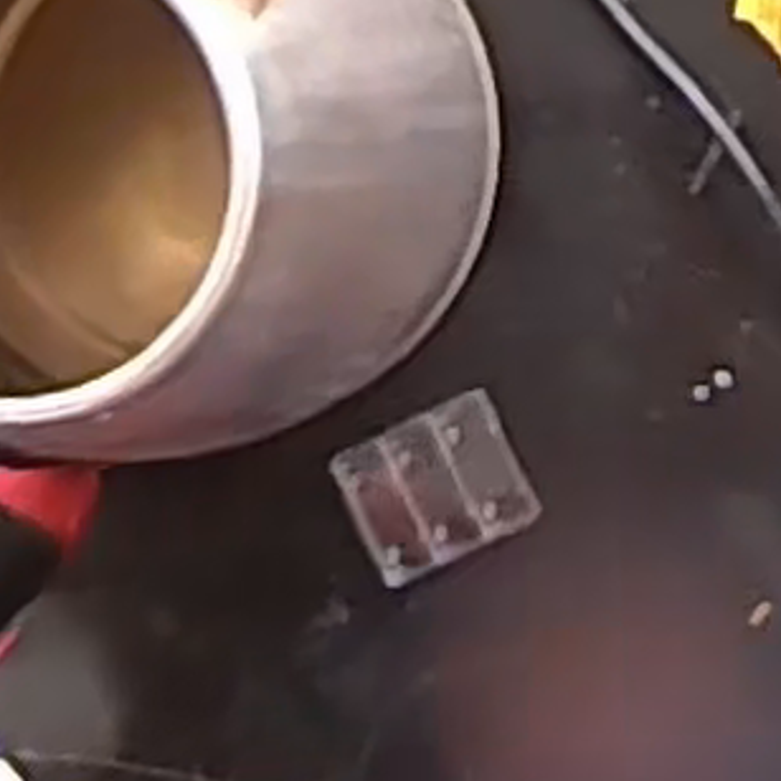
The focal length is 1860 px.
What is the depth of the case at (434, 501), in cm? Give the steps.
Edge pixels: (353, 528), (515, 452)
Physical size ~ 5.4 cm
Size in pixels = sqrt((515 - 353)**2 + (528 - 452)**2) = 179 px
Depth = focal length * physical size / size in pixels = 1860 * 5.4 / 179 = 56.1 cm
